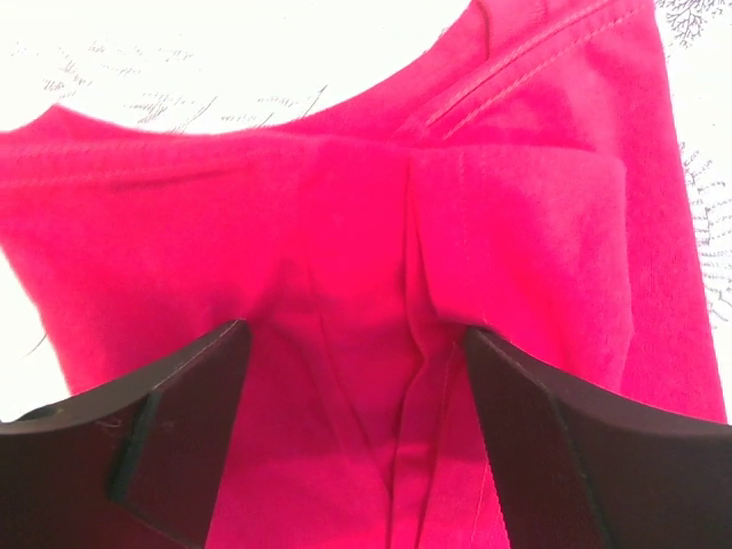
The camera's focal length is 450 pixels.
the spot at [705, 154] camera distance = 15.6 centimeters.
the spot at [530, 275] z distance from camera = 14.0 centimeters.
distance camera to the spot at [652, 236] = 15.3 centimeters.
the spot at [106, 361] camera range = 14.5 centimeters.
